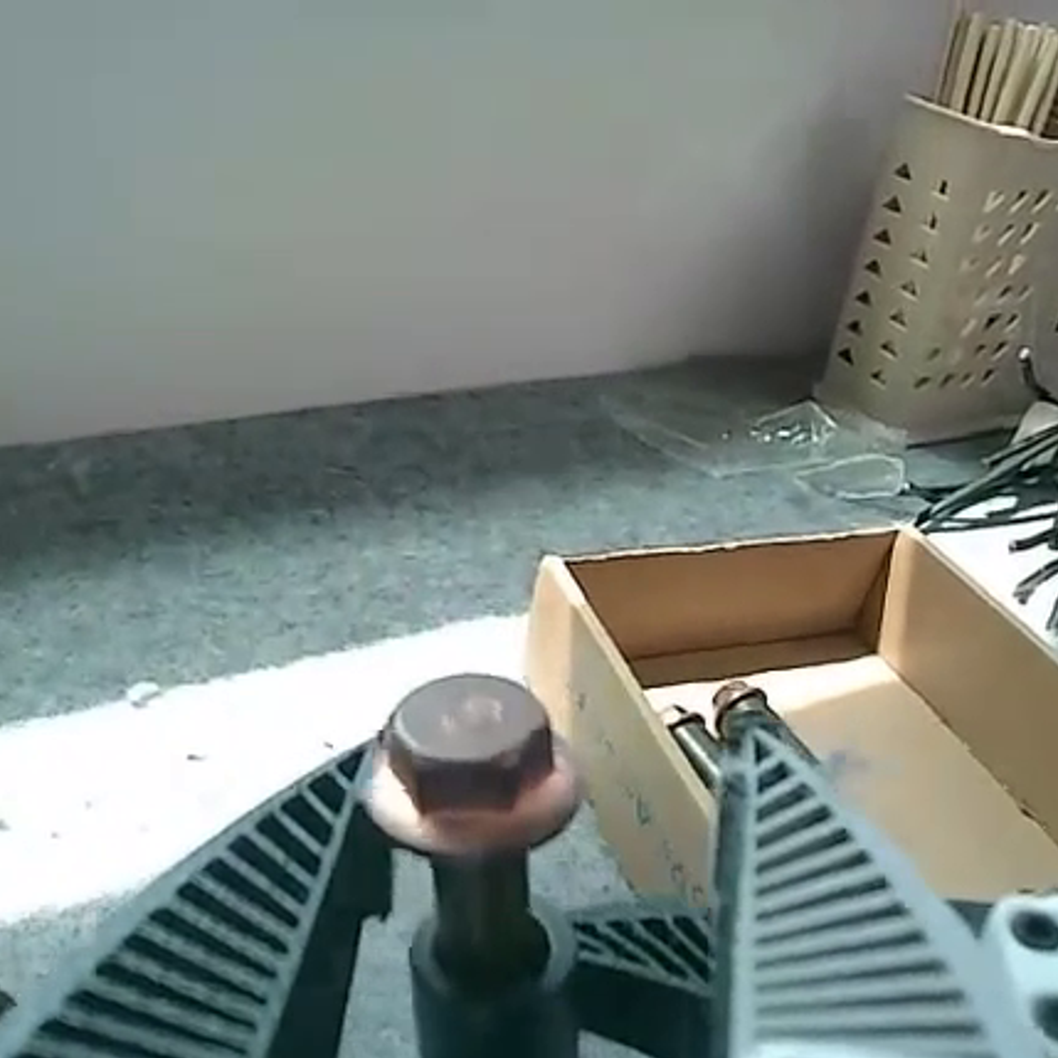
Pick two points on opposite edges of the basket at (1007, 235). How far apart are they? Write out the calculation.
Physical size ≈ 15.5 cm
Edges: (938, 439), (1042, 138)
Size in the image = √((1042 − 938)² + (439 − 138)²) = 318 px
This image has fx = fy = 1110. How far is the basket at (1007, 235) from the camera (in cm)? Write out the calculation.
Distance from the camera = focal length × physical size / size in the image = 1110 × 15.5 / 318 = 54.1 cm
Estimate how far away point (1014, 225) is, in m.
0.529
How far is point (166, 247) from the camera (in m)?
0.465
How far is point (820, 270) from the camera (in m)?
0.650
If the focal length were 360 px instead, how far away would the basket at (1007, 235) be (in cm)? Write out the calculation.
Distance from the camera = focal length × physical size / size in the image = 360 × 15.5 / 318 = 17.5 cm
